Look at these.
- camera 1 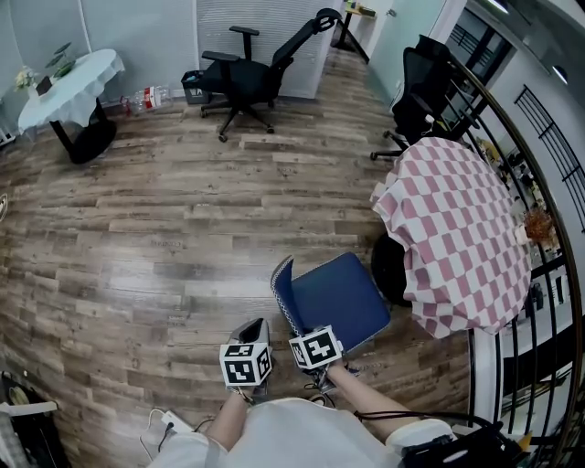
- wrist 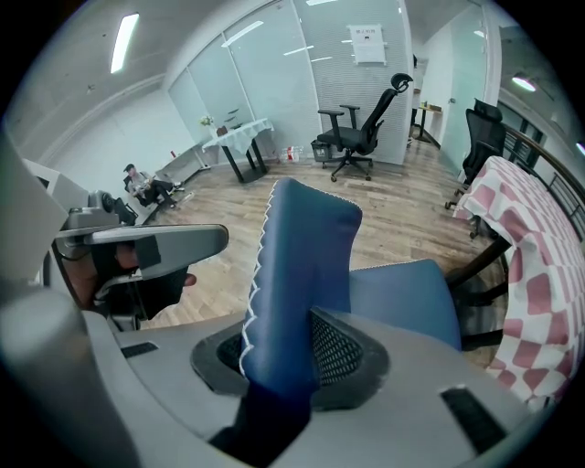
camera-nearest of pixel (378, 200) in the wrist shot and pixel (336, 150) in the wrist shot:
pixel (378, 200) in the wrist shot
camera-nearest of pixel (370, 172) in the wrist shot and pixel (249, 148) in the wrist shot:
pixel (370, 172) in the wrist shot
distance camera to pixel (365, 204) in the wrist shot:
117 centimetres
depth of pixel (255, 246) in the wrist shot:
119 centimetres
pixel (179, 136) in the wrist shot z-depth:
225 centimetres
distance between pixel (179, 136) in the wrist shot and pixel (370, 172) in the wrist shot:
399 centimetres
